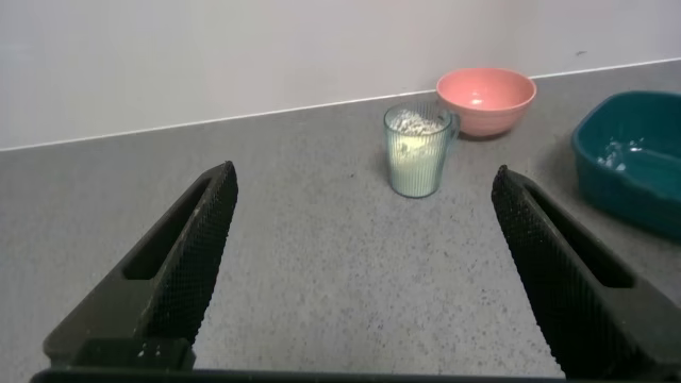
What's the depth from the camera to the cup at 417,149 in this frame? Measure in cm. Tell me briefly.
Approximately 41 cm.
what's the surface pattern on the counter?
It's grey with fine dark speckles.
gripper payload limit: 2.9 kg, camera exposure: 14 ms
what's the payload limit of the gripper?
2.9 kg
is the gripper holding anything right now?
No, it's empty.
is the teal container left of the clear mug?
No, it's to the right of the mug.
